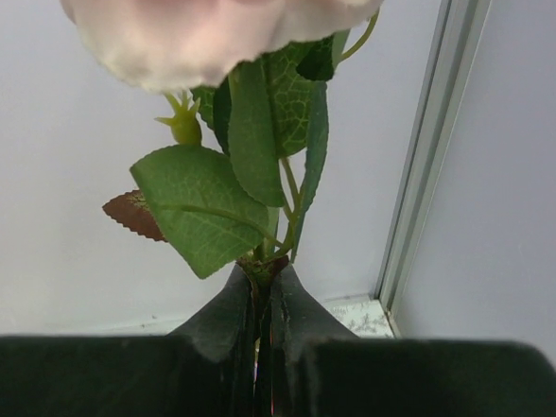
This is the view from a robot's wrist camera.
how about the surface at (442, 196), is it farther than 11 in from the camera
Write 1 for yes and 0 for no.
1
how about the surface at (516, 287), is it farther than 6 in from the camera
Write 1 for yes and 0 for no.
1
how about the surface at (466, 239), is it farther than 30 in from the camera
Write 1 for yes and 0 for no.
0
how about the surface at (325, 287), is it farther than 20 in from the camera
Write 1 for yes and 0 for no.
1
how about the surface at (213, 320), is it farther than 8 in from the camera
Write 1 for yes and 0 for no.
0
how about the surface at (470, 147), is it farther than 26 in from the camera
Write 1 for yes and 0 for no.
0
